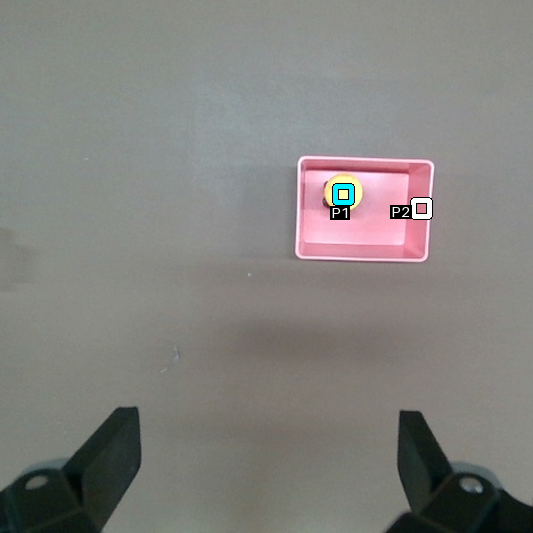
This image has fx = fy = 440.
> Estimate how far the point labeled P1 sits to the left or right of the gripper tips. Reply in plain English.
Roughly 0.056 m right.
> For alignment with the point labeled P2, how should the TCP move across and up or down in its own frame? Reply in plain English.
0.147 m right and 0.080 m up, roughly.
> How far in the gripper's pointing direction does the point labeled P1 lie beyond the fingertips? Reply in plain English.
0.302 m from the fingertips.
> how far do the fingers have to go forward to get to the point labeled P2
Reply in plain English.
Something like 0.336 m.
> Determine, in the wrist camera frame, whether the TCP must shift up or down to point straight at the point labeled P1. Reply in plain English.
Move up in the image.
